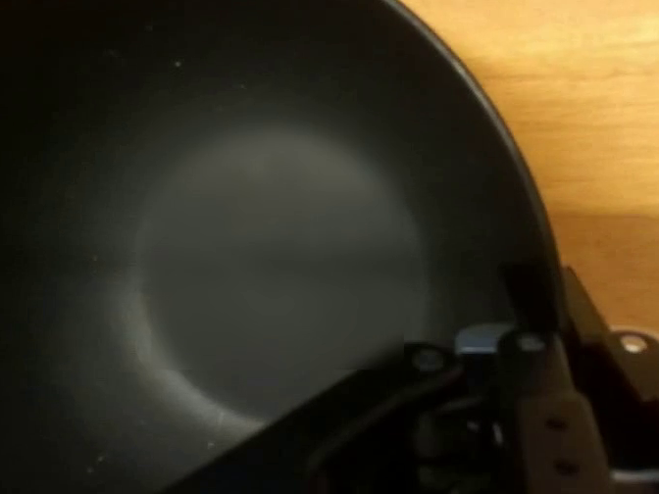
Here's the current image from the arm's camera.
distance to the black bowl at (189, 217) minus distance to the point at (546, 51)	-53 millimetres
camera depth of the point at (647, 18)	267 millimetres
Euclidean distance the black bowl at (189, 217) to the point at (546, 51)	159 millimetres
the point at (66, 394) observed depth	226 millimetres
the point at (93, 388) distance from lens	230 millimetres
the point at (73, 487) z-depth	214 millimetres
